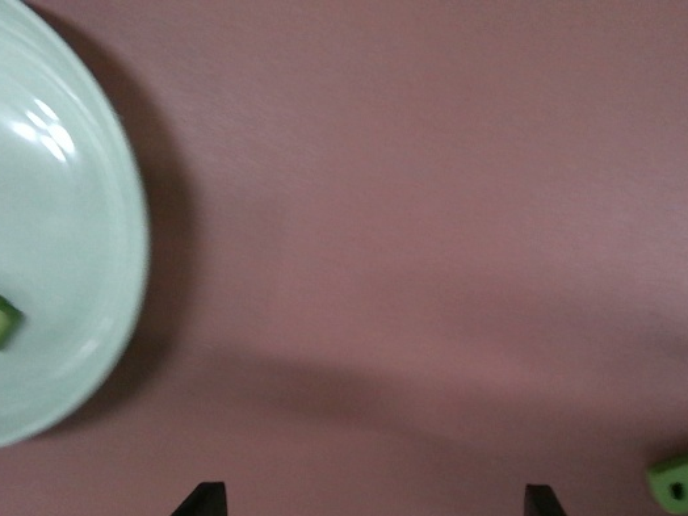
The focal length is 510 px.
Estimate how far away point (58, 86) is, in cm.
20.8
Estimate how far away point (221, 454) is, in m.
0.249
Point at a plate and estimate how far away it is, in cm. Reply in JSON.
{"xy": [66, 229], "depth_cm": 22.3}
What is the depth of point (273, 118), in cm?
21.9
